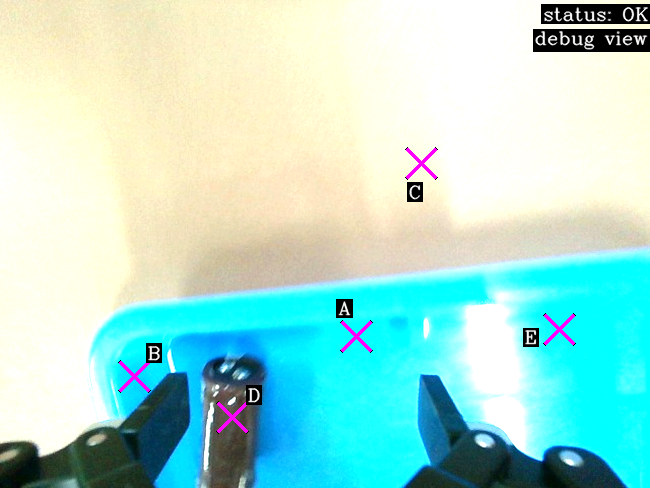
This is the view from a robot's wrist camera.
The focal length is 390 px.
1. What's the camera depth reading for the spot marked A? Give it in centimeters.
18.6
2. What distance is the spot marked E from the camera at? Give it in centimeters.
17.0
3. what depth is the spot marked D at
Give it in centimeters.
18.2
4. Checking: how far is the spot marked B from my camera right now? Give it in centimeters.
19.0
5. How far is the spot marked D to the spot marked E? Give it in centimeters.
15.2
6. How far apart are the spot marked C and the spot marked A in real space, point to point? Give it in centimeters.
8.4
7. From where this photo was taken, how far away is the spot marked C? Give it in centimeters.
16.9
